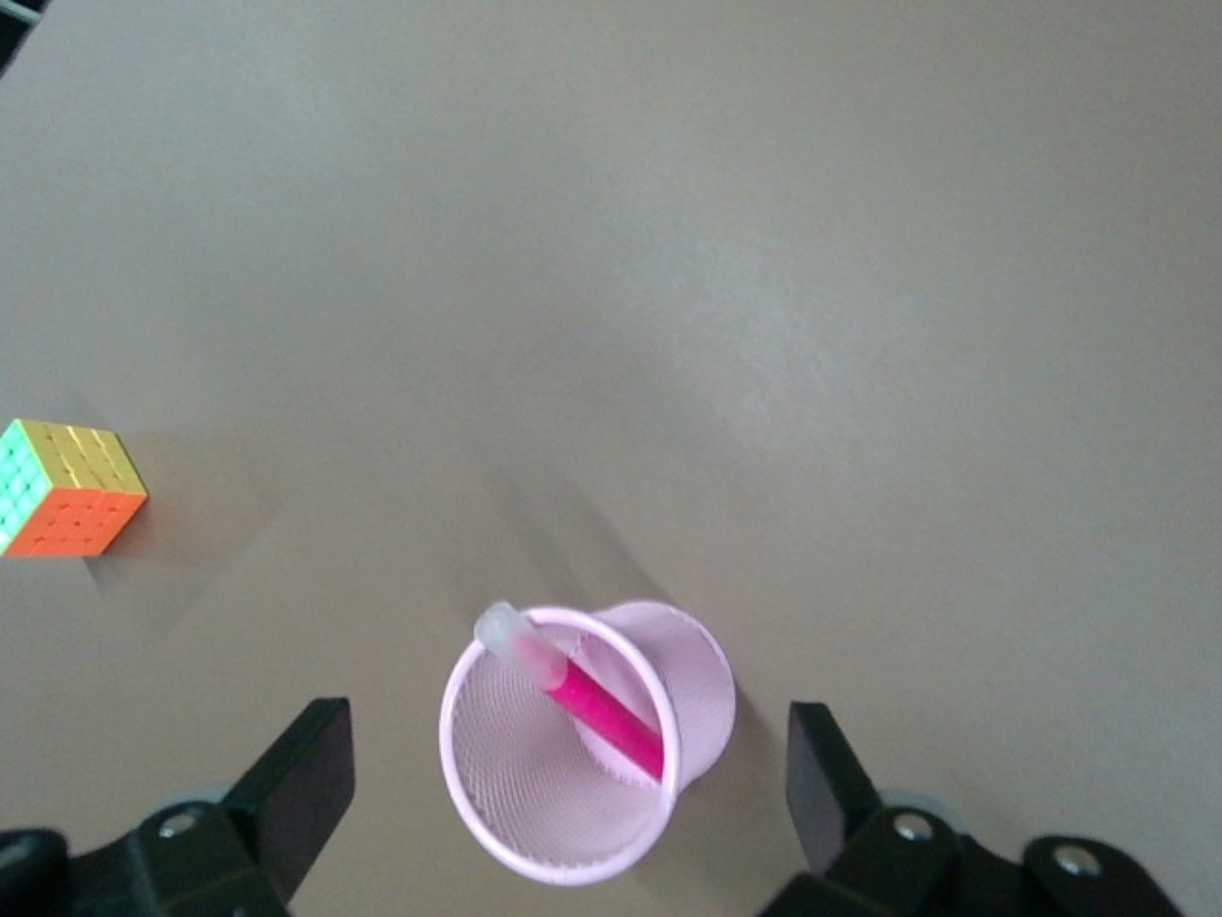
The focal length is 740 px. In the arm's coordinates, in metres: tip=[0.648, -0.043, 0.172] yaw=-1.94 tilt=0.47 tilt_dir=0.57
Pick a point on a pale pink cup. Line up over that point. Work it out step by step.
Pale pink cup: at (699, 675)
Where the gripper would land: (672, 703)
Offset right in the image ≈ -0.011 m, after correcting for the viewing angle (in raw pixels, the point is right of the landing spot)
Offset up in the image ≈ 0.001 m
Image right, in the arm's axes = (cos(yaw), sin(yaw)) = (cos(-1.94), sin(-1.94)) = (-0.361, -0.933)
Image up, in the arm's axes = (-sin(yaw), cos(yaw)) = (0.933, -0.361)
Move = offset right × image right + offset up × image up = -0.011 × (-0.361, -0.933) + 0.001 × (0.933, -0.361) = (0.005, 0.010) m
New position = tip + move = (0.648, -0.043) + (0.005, 0.010) = (0.653, -0.033) m
Length of the move = √(0.005² + 0.010²) = 0.011 m
Lined up to begin with (within 0.02 m)? 0.011 < 0.02, so yes
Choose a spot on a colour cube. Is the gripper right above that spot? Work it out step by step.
Colour cube: at (67, 490)
Where the gripper would land: (672, 703)
Offset right in the image ≈ -0.378 m
Offset up in the image ≈ 0.098 m
Image right, in the arm's axes = (cos(yaw), sin(yaw)) = (cos(-1.94), sin(-1.94)) = (-0.361, -0.933)
Image up, in the arm's axes = (-sin(yaw), cos(yaw)) = (0.933, -0.361)
Move = offset right × image right + offset up × image up = -0.378 × (-0.361, -0.933) + 0.098 × (0.933, -0.361) = (0.228, 0.317) m
New position = tip + move = (0.648, -0.043) + (0.228, 0.317) = (0.876, 0.274) m
Length of the move = √(0.228² + 0.317²) = 0.390 m
Lined up (within 0.02 m)? 0.390 ≥ 0.02, so no
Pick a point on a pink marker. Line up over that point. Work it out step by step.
Pink marker: at (610, 707)
Where the gripper would land: (672, 703)
Offset right in the image ≈ -0.036 m
Offset up in the image ≈ -0.007 m
Image right, in the arm's axes = (cos(yaw), sin(yaw)) = (cos(-1.94), sin(-1.94)) = (-0.361, -0.933)
Image up, in the arm's axes = (-sin(yaw), cos(yaw)) = (0.933, -0.361)
Move = offset right × image right + offset up × image up = -0.036 × (-0.361, -0.933) + (-0.007) × (0.933, -0.361) = (0.006, 0.036) m
New position = tip + move = (0.648, -0.043) + (0.006, 0.036) = (0.654, -0.007) m
Length of the move = √(0.006² + 0.036²) = 0.036 m
Lined up to begin with (within 0.02 m)? 0.036 ≥ 0.02, so no
